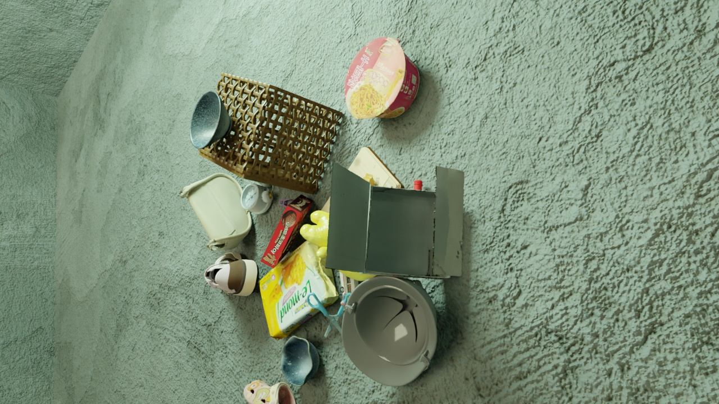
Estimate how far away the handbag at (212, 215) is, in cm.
146.3
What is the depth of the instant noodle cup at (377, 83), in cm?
112.2
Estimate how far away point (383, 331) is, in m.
0.912
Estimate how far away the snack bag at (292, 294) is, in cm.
122.6
